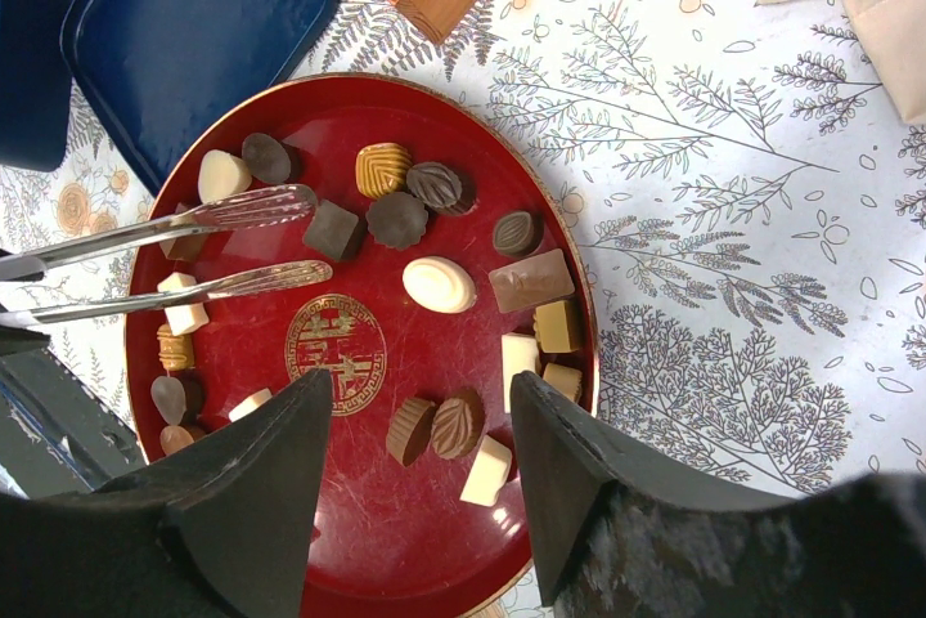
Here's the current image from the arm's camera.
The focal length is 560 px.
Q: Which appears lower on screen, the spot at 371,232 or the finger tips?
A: the finger tips
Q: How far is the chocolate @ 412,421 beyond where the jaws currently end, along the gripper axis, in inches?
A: 2.2
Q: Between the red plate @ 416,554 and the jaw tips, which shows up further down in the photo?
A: the red plate @ 416,554
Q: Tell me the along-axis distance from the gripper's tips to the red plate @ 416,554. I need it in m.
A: 0.013
